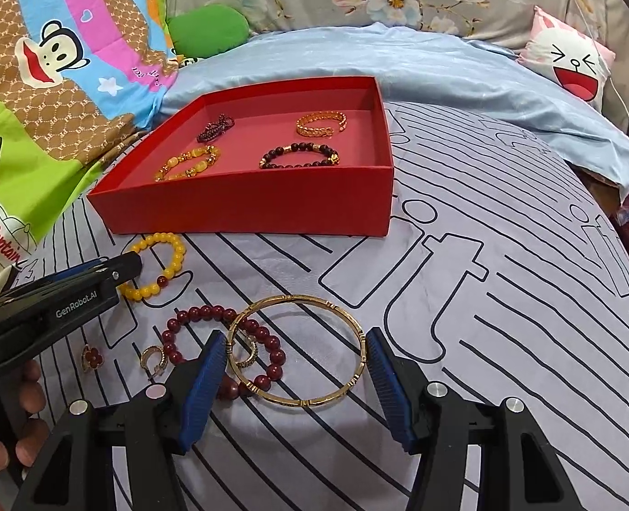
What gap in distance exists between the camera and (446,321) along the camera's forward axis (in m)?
0.134

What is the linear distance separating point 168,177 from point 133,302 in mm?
146

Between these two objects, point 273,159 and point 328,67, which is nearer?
point 273,159

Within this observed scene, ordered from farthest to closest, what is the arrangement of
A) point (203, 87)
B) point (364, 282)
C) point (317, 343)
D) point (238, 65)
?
point (238, 65) → point (203, 87) → point (364, 282) → point (317, 343)

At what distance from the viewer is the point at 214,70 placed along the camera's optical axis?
53.2 cm

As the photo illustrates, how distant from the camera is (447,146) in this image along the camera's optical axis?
0.824 ft

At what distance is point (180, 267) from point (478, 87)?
0.521 meters

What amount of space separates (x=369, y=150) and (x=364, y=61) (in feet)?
1.068

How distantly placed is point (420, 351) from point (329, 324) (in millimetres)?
49

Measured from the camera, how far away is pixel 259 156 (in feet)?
0.872

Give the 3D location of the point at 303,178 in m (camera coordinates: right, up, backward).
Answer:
(-0.006, 0.041, -0.147)

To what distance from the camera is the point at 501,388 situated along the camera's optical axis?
0.104 meters

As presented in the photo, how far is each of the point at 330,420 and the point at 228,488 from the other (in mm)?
58

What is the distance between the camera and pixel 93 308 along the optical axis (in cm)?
10.2

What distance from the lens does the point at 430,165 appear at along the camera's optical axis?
229 mm

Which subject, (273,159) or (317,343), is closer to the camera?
(317,343)

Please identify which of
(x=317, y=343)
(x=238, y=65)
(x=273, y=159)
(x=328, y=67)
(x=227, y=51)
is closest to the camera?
(x=317, y=343)

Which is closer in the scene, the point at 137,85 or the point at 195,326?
the point at 195,326

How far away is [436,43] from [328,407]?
105.3 cm

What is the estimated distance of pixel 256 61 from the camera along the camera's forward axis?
1.733ft

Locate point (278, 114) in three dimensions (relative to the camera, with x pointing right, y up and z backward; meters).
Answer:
(-0.046, 0.188, -0.341)

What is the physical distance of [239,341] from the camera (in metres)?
0.140

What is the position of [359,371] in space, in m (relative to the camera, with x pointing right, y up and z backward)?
(0.022, -0.054, -0.124)
